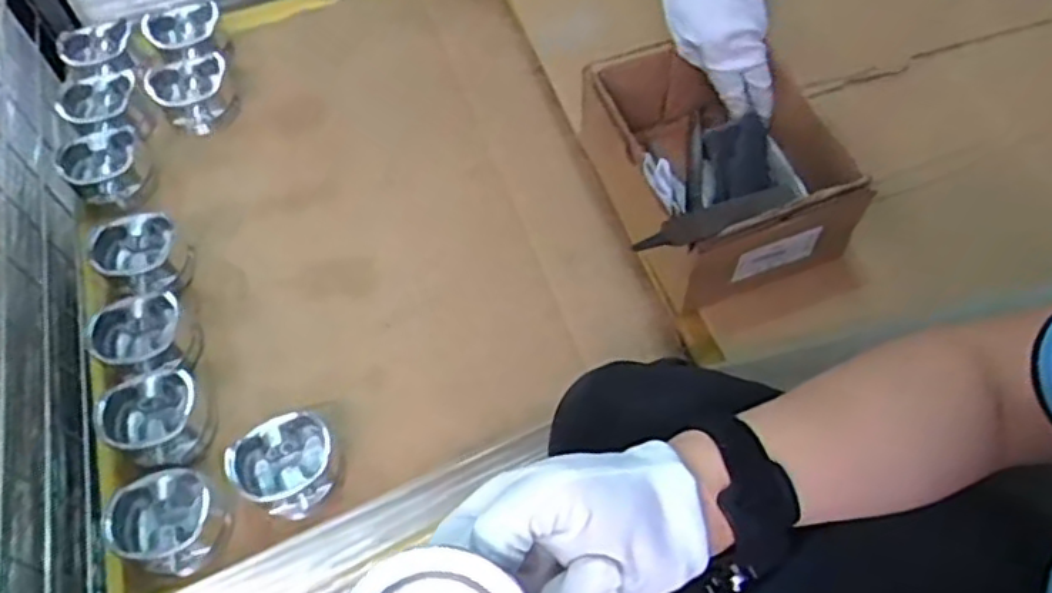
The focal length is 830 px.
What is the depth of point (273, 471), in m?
0.617
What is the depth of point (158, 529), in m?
0.598
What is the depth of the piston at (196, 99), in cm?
85.1
